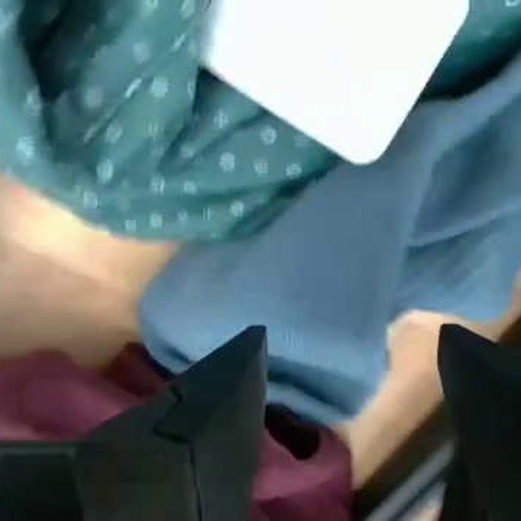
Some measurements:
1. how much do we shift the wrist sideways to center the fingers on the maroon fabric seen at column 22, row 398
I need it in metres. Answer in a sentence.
The lateral shift required before the jaws line up with the maroon fabric seen at column 22, row 398 is 0.102 metres left.
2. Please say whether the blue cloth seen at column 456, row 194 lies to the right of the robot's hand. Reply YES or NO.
YES
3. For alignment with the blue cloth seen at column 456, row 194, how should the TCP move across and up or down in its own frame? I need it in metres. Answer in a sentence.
To line the gripper up with the blue cloth seen at column 456, row 194 in its own frame, it should move 0.037 metres right and 0.024 metres up.
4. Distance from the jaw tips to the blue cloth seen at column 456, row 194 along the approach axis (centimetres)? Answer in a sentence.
Only counting the approach direction, the blue cloth seen at column 456, row 194 is forward of the fingertip plane by 5.2 centimetres.
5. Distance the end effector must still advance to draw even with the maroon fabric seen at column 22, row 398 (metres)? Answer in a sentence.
Along the tool axis, the maroon fabric seen at column 22, row 398 sits beyond the tool tip by 0.028 metres.
